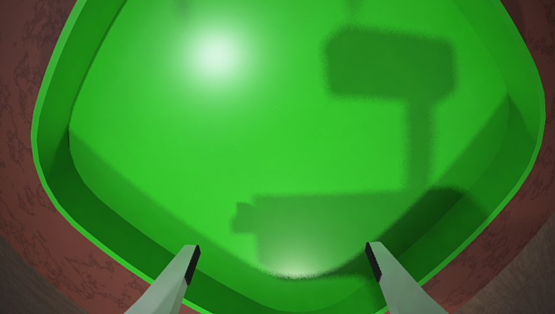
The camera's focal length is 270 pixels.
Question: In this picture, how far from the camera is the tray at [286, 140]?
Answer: approximately 164 mm

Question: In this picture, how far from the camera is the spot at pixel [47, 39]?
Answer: approximately 138 mm

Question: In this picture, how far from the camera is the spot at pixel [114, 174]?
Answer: approximately 174 mm

